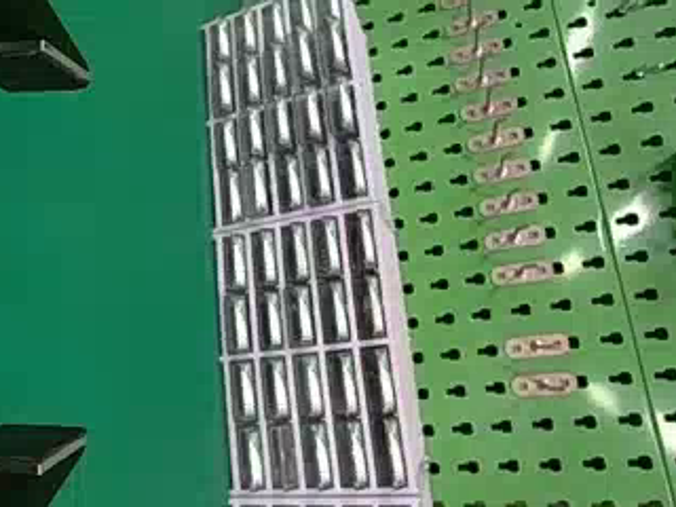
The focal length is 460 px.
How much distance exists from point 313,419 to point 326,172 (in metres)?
0.30

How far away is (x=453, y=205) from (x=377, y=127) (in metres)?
0.17

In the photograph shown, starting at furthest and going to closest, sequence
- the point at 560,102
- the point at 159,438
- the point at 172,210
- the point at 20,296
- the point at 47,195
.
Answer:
1. the point at 560,102
2. the point at 172,210
3. the point at 159,438
4. the point at 47,195
5. the point at 20,296

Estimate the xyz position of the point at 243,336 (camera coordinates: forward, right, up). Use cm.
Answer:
(56.1, -11.8, -10.4)

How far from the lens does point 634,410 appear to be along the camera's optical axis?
58.1 centimetres

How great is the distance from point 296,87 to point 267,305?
281mm

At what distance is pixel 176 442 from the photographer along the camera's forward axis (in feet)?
1.52

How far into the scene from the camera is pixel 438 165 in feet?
2.29

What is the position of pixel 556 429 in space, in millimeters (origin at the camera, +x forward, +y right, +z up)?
(598, 279, -227)

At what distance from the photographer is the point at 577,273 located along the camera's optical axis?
62.4 centimetres

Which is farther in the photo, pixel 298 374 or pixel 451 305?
pixel 451 305

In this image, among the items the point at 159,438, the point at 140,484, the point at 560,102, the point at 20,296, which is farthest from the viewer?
the point at 560,102

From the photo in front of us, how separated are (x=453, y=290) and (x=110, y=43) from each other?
1.730ft

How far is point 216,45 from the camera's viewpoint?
0.65 meters

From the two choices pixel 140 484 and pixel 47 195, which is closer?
pixel 47 195

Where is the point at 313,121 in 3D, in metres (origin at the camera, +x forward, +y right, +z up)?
(0.569, -0.031, 0.164)

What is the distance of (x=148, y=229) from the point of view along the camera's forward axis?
1.576 ft

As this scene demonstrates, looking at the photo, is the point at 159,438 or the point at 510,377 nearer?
the point at 159,438

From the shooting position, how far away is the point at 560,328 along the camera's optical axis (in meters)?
0.62

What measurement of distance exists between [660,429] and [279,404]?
1.513ft

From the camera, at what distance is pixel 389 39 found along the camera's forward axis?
758 mm

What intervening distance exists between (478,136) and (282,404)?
472 millimetres

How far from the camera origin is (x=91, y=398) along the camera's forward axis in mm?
367
